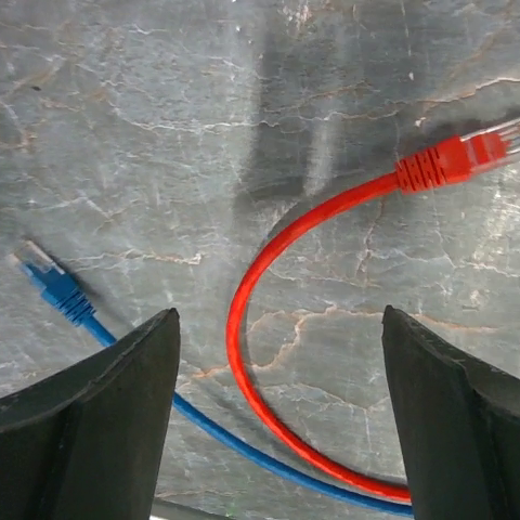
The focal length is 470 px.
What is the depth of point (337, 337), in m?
0.20
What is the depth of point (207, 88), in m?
0.16
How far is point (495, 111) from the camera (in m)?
0.14
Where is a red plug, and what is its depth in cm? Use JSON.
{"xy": [470, 154], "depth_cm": 14.3}
